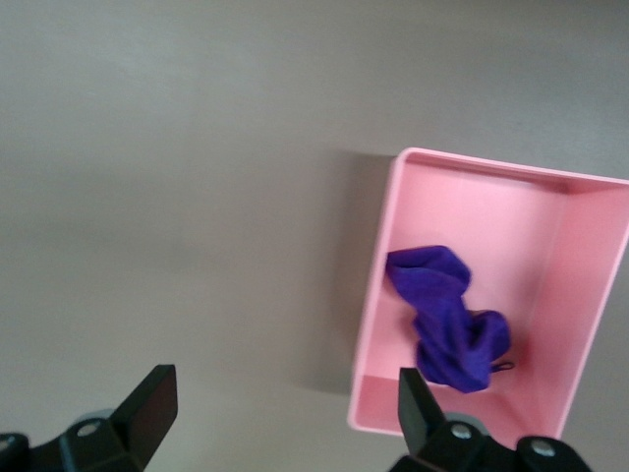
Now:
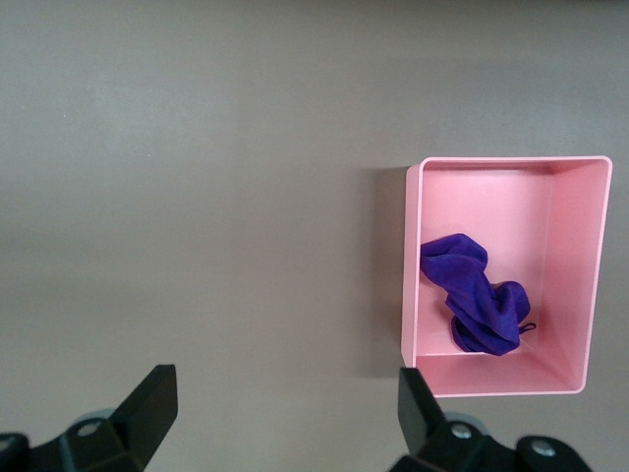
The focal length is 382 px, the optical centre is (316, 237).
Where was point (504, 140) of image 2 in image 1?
[517, 142]
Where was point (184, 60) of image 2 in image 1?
out of view
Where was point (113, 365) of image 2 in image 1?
[30, 326]
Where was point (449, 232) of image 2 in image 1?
[430, 242]
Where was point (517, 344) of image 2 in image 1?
[486, 385]
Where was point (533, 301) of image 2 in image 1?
[516, 336]
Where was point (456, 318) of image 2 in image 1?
[421, 342]
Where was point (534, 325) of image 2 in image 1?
[511, 365]
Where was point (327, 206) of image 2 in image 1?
[292, 187]
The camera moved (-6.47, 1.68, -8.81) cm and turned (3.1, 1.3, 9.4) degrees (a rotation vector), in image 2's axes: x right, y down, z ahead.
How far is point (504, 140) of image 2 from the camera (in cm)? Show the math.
Match in image 1: (517, 142)
Lens distortion: small
With the camera's turn undone = (517, 142) rotated by (-3.1, -1.3, -9.4) degrees = (487, 135)
Disparity in x = 487 - 504 = -17 px
Pixels from centre = 487 - 316 = 171 px
Depth = (focal length × move right - pixels from centre × move ahead) / disparity = (382 × (-6.47) - 171 × (-8.81)) / (-17) = (-2471.54 - (-1506.51)) / (-17) = -965.03 / (-17) = 56.8 cm
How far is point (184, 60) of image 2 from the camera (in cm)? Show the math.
Match in image 1: out of view, so can't triangulate
Estimated depth ≈ 52.6 cm
